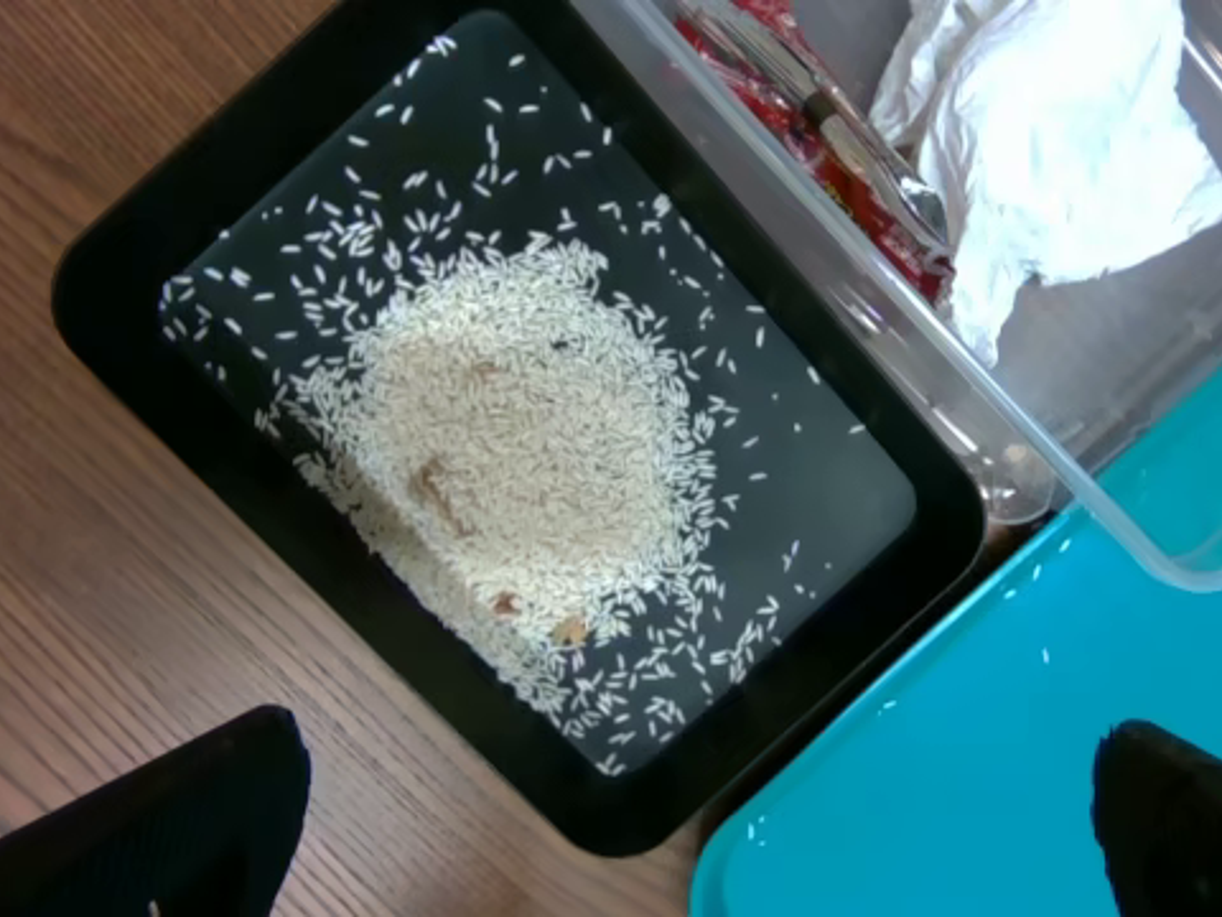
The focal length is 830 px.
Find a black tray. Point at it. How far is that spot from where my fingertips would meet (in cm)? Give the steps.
Where the fingertips would meet: pixel (697, 754), depth ≈ 9.5 cm
Black tray: pixel (230, 166), depth ≈ 27.1 cm
Forward = object depth - fingertip depth = 27.1 - 9.5 = 17.6 cm
Right of the fingertips ≈ -15.6 cm
Down from the fingertips ≈ -13.1 cm
Distance = sqrt(forward^2 + right^2 + down^2) = sqrt(17.6^2 + (-15.6)^2 + (-13.1)^2) = 26.9 cm
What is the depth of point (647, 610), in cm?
31.7
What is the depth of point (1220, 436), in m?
0.330
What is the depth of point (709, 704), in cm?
32.4
